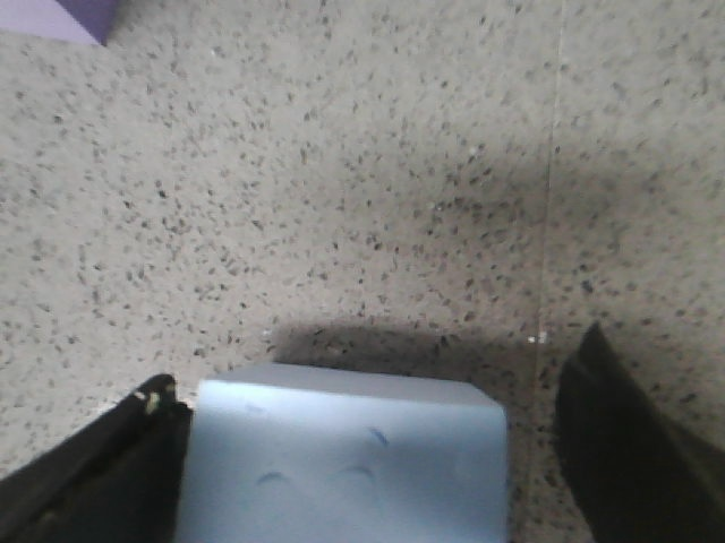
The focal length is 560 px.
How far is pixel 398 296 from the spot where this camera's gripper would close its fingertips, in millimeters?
55

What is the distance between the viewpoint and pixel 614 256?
0.540ft

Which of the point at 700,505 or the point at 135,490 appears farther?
the point at 135,490

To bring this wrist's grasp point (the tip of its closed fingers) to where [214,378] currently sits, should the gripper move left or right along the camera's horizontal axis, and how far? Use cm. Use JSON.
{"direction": "left", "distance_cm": 3.2}

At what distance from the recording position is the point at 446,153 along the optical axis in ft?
0.57

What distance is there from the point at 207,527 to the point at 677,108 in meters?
0.17

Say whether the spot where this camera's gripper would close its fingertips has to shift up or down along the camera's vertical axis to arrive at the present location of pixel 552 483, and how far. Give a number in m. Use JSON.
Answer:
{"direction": "down", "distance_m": 0.031}

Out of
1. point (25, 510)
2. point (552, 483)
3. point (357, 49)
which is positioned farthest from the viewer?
point (357, 49)

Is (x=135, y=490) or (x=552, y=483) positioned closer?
(x=135, y=490)

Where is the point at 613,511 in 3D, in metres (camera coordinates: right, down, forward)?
(0.042, 0.042, 0.094)

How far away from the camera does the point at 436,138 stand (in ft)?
0.57

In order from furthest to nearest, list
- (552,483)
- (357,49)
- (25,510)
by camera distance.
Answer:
(357,49), (552,483), (25,510)

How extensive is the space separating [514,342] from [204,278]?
95 millimetres

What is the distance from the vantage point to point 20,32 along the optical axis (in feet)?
0.62

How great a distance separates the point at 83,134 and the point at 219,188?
4.9 centimetres

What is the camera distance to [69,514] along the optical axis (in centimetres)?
7.4

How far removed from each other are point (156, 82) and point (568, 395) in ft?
0.51

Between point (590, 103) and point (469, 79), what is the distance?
3.7 centimetres

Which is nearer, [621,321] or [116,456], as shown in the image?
[116,456]

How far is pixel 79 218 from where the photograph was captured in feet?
0.58

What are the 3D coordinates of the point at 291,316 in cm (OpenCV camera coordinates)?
(-2.0, 1.7, 16.8)

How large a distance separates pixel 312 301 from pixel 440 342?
0.131 ft

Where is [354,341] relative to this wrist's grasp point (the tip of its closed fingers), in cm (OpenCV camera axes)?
(-0.4, -0.7, 4.9)

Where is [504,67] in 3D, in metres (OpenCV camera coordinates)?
(0.046, -0.060, 0.176)

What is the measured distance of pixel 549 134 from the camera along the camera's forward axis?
17.2cm

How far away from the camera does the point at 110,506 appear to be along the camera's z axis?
85mm

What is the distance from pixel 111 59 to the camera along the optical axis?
7.30 inches
